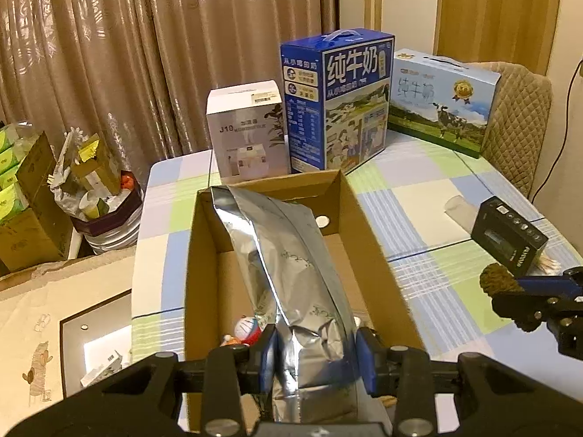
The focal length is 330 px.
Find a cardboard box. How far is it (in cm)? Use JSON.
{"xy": [337, 77], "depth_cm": 49.6}
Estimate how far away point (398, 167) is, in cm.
70.0
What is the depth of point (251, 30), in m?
1.246
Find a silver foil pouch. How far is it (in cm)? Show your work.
Pixel: (292, 283)
Opposite edges: (255, 312), (342, 287)
Span in the image = √((342 - 255)² + (312 - 287)²) = 91 px
Actual span ≈ 4.0 cm
Distance from the camera = focal length × actual span / span in the image = 330 × 4.0 / 91 = 14.5 cm
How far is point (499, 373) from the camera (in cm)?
7.9
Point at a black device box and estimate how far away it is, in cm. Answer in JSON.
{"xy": [501, 231], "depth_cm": 47.9}
